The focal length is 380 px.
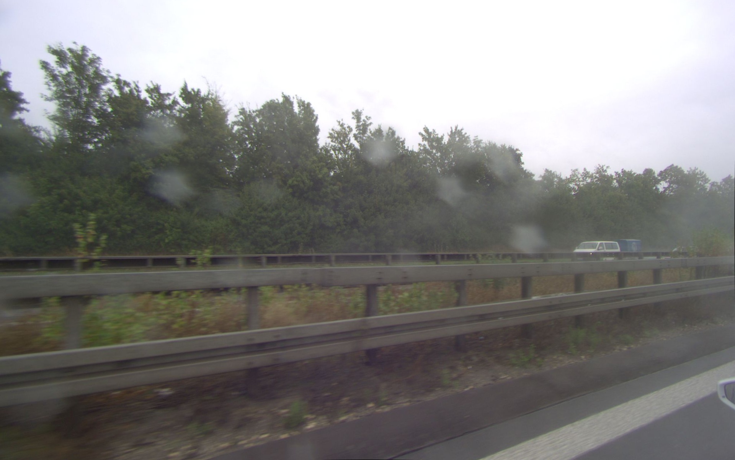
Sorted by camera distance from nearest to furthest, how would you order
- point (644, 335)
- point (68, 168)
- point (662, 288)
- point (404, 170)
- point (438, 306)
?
1. point (438, 306)
2. point (644, 335)
3. point (662, 288)
4. point (68, 168)
5. point (404, 170)

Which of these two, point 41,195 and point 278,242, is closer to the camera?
point 41,195

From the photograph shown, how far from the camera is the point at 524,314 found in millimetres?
5010

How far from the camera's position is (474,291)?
5846 millimetres

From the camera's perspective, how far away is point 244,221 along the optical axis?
26885 millimetres

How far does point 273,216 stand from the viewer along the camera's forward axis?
2762 cm

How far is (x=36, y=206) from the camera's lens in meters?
21.0

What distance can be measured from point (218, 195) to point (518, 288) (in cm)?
2660

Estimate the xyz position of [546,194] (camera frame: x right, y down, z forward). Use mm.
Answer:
(22713, -4754, 48595)

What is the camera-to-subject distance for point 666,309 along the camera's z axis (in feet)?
24.2

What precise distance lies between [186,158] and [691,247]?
2845 centimetres

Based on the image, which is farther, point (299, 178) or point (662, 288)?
point (299, 178)

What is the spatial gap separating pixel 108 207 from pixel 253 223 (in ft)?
28.2

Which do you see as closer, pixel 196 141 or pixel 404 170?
pixel 196 141

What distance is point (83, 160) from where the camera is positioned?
23.5m

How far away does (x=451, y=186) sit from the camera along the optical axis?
3878 cm

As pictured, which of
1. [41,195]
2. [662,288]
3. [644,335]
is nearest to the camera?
[644,335]

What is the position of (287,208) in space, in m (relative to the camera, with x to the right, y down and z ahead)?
(-6.27, -1.78, 28.54)

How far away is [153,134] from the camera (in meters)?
26.1

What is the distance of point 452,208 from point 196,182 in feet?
76.8

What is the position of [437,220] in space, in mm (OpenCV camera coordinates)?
(6574, -1147, 36933)

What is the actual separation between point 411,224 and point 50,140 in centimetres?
2591

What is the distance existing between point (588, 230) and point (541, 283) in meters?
50.4
